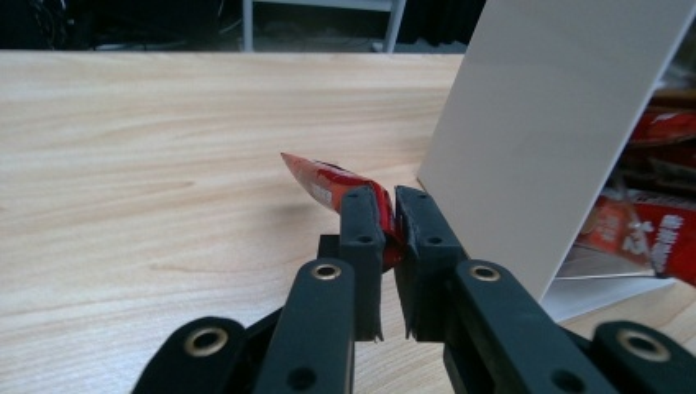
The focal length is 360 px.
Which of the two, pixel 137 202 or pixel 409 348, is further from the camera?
pixel 137 202

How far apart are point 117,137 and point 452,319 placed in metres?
0.25

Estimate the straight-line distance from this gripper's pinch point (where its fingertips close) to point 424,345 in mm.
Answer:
94

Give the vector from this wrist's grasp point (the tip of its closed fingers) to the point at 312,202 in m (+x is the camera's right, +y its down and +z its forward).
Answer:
(-0.032, -0.004, 0.115)

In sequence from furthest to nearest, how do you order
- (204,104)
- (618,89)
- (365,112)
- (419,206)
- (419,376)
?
(365,112) → (204,104) → (419,376) → (618,89) → (419,206)

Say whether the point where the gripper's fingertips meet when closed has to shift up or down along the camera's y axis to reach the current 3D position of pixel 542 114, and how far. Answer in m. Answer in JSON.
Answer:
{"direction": "up", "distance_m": 0.045}

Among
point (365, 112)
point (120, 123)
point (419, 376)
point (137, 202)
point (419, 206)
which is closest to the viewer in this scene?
point (419, 206)

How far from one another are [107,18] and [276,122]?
1.67 m

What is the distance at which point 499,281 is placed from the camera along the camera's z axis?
0.226 feet

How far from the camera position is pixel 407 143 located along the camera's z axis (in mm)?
295

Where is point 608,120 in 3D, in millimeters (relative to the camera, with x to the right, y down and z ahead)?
(98, -29, 133)

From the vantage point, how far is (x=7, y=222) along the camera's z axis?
181 mm

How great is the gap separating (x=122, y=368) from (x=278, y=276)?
7.6 centimetres

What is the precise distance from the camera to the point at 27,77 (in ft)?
0.87

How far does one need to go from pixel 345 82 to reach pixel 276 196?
0.17 m

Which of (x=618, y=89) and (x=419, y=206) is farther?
(x=618, y=89)

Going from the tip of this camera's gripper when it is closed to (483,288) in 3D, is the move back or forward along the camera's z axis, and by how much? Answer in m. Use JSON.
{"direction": "back", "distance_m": 0.046}

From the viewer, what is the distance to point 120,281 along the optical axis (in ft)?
0.56

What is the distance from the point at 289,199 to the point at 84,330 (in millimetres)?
121

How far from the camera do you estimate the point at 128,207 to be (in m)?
0.20

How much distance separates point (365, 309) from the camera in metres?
0.08

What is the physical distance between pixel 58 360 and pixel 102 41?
1.76 metres

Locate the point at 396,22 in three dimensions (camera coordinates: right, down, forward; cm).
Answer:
(24.4, -89.0, 180.3)

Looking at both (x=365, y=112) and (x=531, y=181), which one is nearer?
(x=531, y=181)

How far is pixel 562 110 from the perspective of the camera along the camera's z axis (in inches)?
5.89

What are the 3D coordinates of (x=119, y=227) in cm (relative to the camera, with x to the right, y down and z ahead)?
(-12.3, 1.6, 19.0)

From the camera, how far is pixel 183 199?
0.695 ft
